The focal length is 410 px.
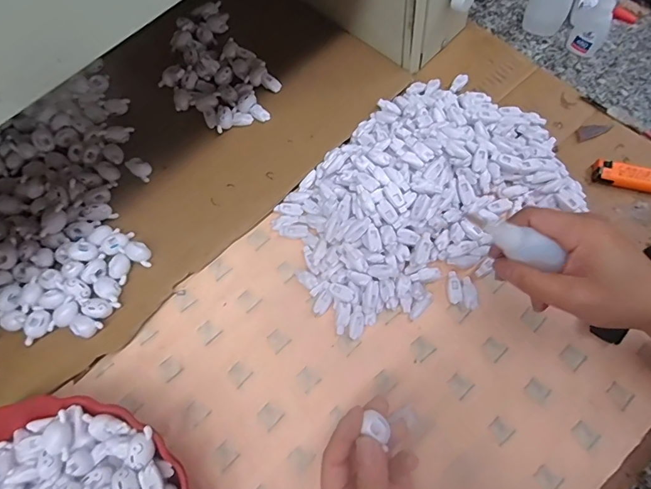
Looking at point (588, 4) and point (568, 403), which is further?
point (588, 4)

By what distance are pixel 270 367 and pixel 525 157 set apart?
12.02 inches

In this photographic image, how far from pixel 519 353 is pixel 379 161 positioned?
20.9cm

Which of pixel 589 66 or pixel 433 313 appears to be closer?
pixel 433 313

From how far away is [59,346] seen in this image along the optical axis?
362 millimetres

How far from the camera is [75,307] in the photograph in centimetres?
36.4

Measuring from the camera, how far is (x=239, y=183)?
411mm

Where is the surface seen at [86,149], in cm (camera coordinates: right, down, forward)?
(-24.7, -9.8, 43.4)

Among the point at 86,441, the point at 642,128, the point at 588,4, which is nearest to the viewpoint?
the point at 86,441

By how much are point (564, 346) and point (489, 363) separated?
0.214 ft

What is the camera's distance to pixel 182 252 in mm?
391

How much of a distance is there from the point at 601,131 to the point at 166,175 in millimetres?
450

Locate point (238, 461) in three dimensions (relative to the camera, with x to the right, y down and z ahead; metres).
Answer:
(-0.070, 0.176, 0.333)

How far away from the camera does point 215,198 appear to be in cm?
40.8

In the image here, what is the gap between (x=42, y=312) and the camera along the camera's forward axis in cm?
36.9

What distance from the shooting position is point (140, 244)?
1.267 feet

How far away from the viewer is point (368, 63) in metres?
0.453

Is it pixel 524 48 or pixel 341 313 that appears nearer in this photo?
pixel 341 313

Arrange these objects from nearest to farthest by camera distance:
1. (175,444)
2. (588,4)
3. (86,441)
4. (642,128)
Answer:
(86,441)
(175,444)
(642,128)
(588,4)

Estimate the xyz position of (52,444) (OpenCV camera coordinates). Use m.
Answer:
(-0.195, 0.144, 0.302)

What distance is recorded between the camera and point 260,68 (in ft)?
1.484

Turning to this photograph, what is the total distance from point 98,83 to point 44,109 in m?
0.060

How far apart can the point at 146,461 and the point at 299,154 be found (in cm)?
29.2
